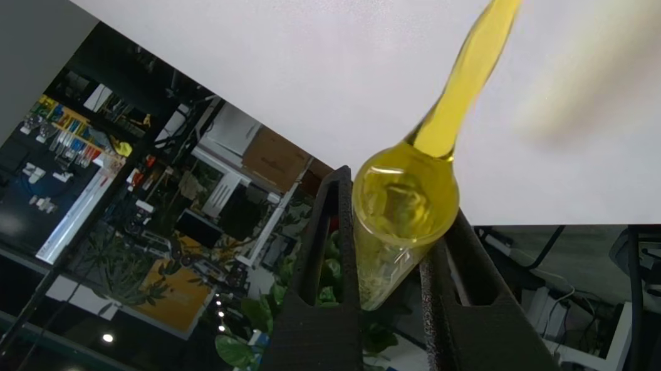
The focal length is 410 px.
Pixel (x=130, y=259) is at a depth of 3.44 m.
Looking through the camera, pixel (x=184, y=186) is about 2.73 m away.
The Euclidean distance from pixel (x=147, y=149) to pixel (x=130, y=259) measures 2.54 m.
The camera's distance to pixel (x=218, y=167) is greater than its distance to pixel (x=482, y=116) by 2.50 m.
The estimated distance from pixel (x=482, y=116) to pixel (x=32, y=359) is 4.34 m.
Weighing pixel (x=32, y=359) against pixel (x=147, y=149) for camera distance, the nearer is pixel (x=147, y=149).
